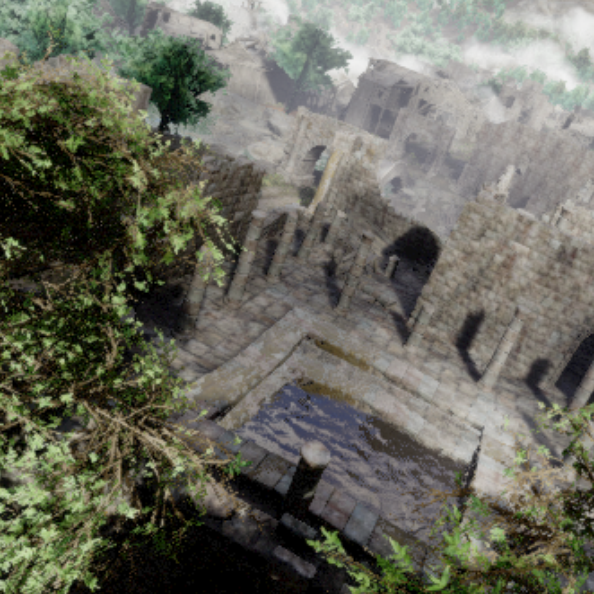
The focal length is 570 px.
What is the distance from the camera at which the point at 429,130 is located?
71782 mm

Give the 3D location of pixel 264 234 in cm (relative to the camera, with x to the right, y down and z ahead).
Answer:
(-155, -334, 3036)

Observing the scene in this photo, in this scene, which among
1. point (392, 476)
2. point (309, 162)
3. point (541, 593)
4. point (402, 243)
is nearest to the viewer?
point (541, 593)

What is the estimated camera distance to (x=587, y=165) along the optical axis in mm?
64340

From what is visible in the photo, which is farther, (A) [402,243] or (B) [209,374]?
(A) [402,243]

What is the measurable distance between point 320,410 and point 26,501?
15498 millimetres

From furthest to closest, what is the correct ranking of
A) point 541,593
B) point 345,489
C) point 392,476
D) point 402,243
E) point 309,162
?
point 309,162 > point 402,243 > point 392,476 > point 345,489 > point 541,593

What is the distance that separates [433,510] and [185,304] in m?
10.2

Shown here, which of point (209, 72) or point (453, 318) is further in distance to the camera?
point (209, 72)

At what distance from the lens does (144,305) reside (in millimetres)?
21451

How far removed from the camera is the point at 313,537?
27.0 feet

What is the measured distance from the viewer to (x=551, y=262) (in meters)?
23.8

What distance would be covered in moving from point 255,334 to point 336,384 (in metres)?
3.61

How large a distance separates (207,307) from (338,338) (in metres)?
5.22

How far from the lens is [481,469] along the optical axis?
18.2 m

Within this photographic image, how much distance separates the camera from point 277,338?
21.6m

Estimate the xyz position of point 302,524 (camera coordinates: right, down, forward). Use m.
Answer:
(0.12, 3.22, 8.35)

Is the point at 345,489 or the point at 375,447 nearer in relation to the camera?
the point at 345,489

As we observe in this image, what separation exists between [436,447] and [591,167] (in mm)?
57636

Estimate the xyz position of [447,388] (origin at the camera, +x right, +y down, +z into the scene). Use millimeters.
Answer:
(5958, 3548, 22086)

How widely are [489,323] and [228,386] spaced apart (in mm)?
13257

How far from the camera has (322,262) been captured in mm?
30523

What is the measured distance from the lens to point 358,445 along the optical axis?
1840 centimetres
